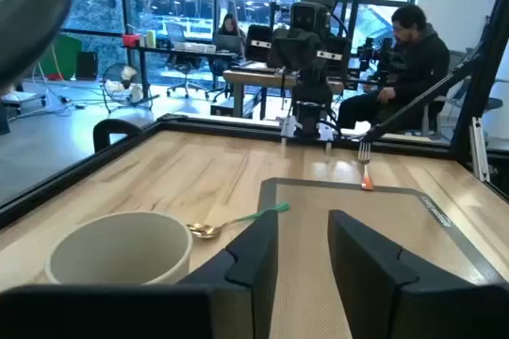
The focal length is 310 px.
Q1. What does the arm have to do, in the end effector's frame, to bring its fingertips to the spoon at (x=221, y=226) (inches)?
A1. left 3.4, down 6.0, forward 10.3

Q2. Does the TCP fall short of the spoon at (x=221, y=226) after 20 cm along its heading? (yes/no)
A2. yes

